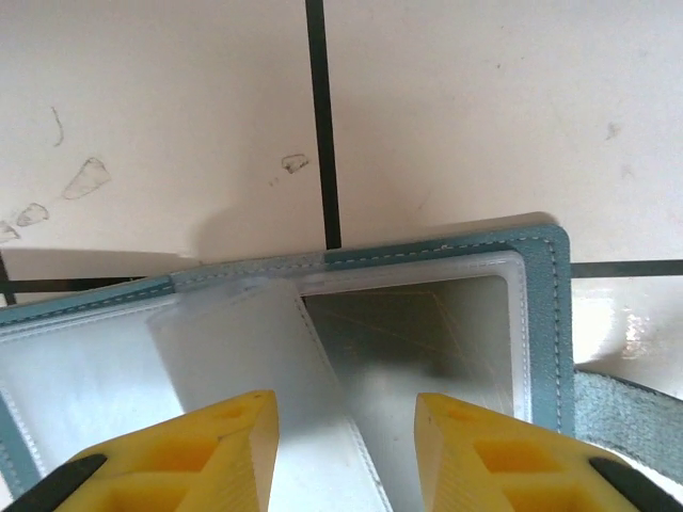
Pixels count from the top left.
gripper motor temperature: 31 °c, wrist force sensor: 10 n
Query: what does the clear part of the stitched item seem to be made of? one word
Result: plastic
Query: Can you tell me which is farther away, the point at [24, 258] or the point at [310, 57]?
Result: the point at [24, 258]
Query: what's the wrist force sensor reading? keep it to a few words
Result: 10 n
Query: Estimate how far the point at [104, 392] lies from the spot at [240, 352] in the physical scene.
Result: 4.8 centimetres
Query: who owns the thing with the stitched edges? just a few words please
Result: can't tell from the photo
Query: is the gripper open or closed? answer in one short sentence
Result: the gripper is open.
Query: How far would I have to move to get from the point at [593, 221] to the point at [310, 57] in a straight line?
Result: 7.6 centimetres
